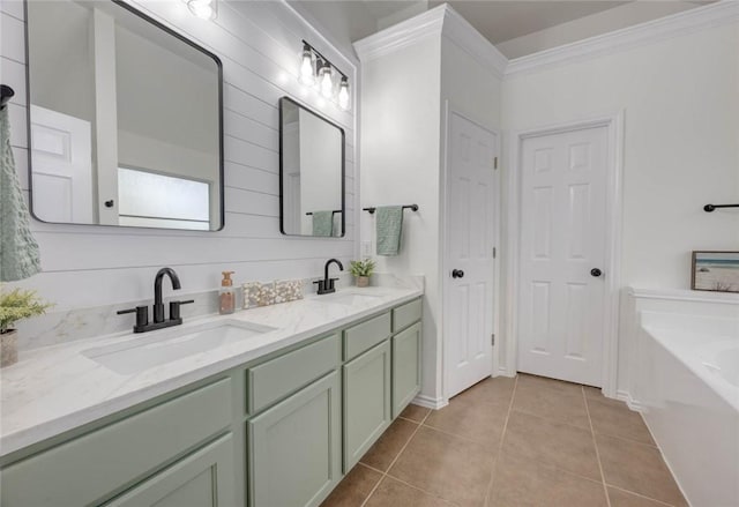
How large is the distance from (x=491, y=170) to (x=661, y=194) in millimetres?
1163

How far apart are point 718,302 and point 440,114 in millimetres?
2156

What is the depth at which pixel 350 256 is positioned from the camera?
2496mm

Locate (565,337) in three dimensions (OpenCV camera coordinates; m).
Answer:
(1.63, 0.70, 2.69)

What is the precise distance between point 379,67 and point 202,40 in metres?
1.38

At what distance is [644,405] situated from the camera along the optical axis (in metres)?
2.13

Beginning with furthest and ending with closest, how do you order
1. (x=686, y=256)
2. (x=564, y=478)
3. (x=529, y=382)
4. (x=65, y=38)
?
(x=529, y=382)
(x=686, y=256)
(x=564, y=478)
(x=65, y=38)

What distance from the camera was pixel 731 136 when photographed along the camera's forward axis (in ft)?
6.97

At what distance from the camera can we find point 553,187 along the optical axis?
107 inches

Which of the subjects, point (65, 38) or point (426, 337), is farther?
point (426, 337)

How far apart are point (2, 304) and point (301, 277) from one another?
1.31m

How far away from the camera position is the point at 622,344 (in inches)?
96.1

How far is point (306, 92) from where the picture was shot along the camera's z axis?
2.07 m

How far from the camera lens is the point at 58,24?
1074 mm

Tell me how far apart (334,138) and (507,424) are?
2.26 metres

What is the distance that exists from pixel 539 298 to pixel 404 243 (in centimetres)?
135

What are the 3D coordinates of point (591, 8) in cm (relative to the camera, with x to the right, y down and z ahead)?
(176, -194, 256)

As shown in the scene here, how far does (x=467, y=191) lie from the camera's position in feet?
8.21

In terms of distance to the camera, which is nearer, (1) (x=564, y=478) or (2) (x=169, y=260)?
(2) (x=169, y=260)

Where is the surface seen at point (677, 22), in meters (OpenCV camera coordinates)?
(2.12, -1.59, 2.23)

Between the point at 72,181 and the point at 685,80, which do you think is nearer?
the point at 72,181

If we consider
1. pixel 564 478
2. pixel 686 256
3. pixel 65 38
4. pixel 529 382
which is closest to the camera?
pixel 65 38

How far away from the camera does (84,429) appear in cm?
67
